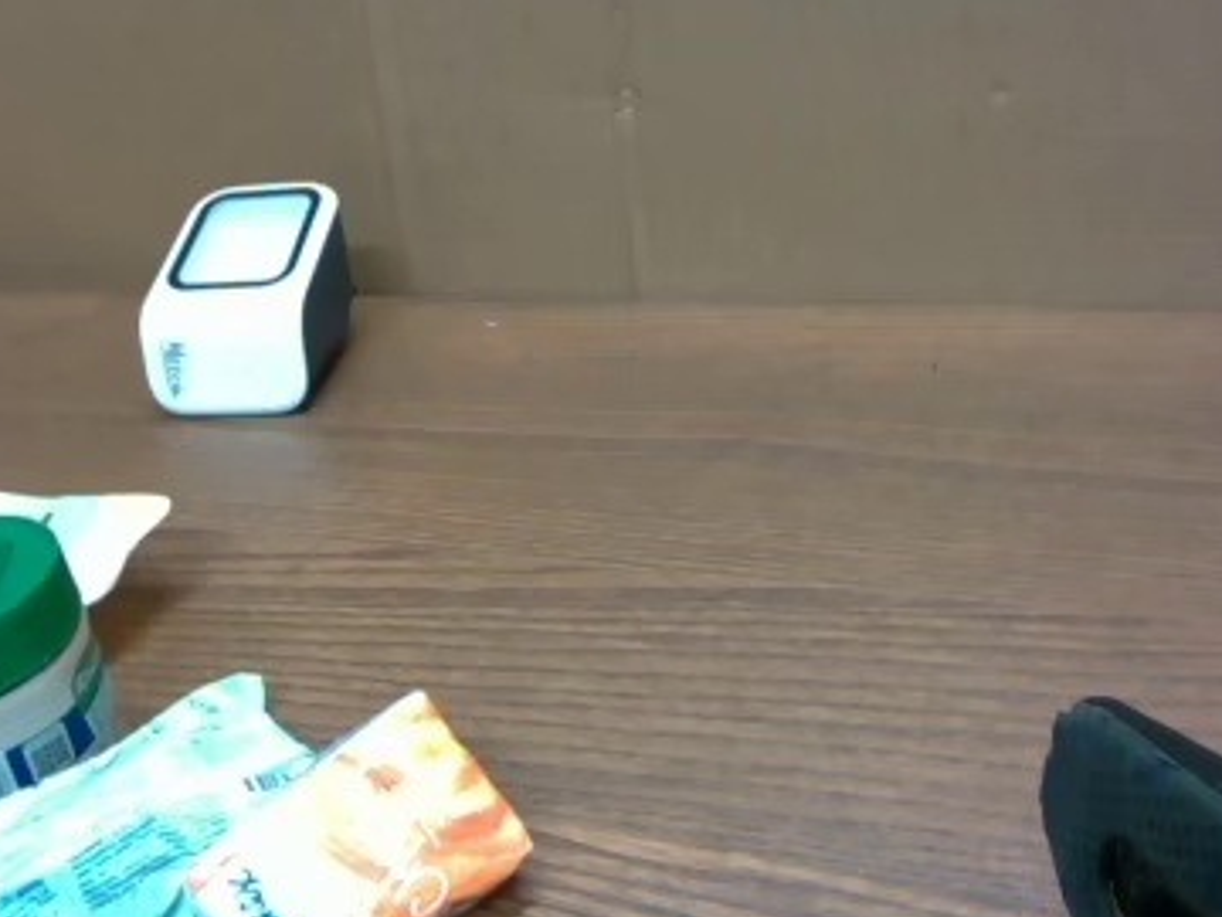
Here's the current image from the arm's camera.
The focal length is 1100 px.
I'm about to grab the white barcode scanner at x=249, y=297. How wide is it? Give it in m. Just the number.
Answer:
0.111
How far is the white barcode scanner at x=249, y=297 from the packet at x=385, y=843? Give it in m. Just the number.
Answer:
0.339
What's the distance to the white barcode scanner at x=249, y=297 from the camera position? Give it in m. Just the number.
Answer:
0.561
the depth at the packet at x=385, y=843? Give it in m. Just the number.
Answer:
0.274
